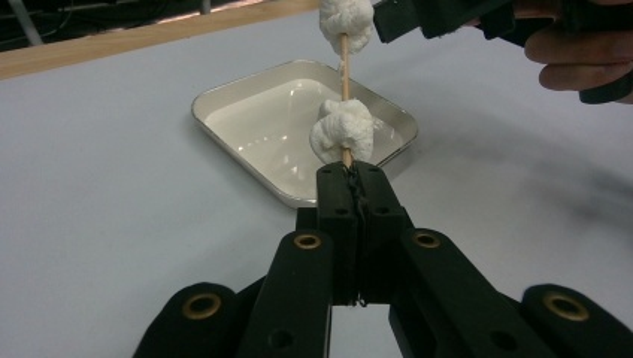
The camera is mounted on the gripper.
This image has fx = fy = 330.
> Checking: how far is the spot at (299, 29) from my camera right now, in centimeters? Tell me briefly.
Around 42.9 cm.
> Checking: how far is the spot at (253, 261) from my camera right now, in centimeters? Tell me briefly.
Around 19.5 cm.
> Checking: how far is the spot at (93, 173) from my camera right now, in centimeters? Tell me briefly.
Around 22.6 cm.
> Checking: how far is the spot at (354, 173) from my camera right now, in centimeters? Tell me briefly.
Around 10.5 cm.
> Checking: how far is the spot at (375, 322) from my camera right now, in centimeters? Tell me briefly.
Around 17.9 cm.
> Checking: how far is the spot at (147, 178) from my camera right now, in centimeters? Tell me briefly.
Around 22.9 cm.
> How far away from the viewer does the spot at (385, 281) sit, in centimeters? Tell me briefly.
I'd estimate 8.1 cm.
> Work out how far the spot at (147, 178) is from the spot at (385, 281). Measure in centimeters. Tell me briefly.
approx 20.3 cm
